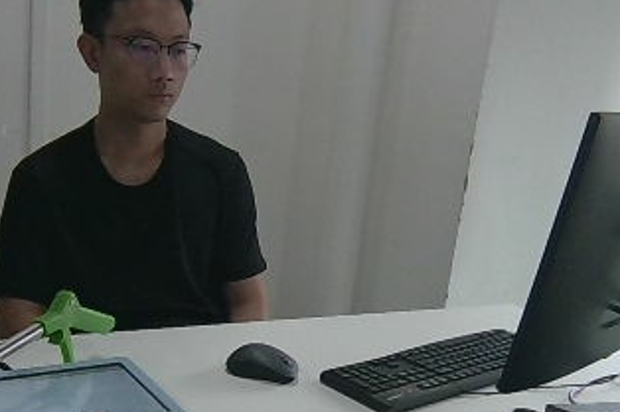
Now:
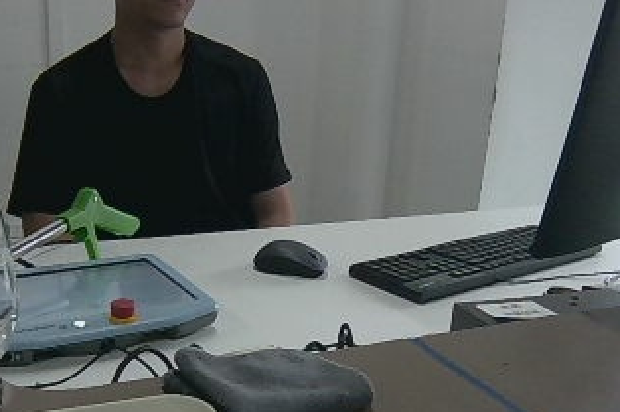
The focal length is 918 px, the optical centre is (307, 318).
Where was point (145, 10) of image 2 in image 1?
[129, 105]
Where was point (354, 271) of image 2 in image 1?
[325, 378]
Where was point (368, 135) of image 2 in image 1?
[342, 213]
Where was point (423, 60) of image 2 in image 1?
[398, 145]
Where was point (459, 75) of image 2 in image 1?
[432, 163]
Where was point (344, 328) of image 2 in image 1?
out of view
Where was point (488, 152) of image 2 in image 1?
[459, 239]
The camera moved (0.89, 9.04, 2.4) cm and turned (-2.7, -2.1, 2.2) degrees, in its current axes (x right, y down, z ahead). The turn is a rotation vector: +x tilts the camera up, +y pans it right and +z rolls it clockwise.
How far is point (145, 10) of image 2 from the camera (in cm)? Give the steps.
In image 1: (129, 105)
Lens distortion: small
Corrected for the turn = (129, 105) rotated by (2.7, 2.1, -2.2) degrees = (153, 67)
Disparity in y = 67 − 10 = 57 px
Pixels from centre = 67 − 318 = -251 px
Depth = (focal length × move down − pixels from centre × move ahead) ÷ disparity = (918 × 9.04 − (-251) × 2.4) ÷ 57 = (8298.72 − (-602.4)) ÷ 57 = 8901.12 ÷ 57 = 156.2 cm
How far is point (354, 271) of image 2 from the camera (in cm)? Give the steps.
In image 1: (325, 378)
Lens distortion: small
Corrected for the turn = (325, 378) rotated by (2.7, 2.1, -2.2) degrees = (360, 333)
Disparity in y = 333 − 271 = 62 px
Pixels from centre = 333 − 318 = 15 px
Depth = (focal length × move down − pixels from centre × move ahead) ÷ disparity = (918 × 9.04 − 15 × 2.4) ÷ 62 = (8298.72 − 36) ÷ 62 = 8262.72 ÷ 62 = 133.3 cm
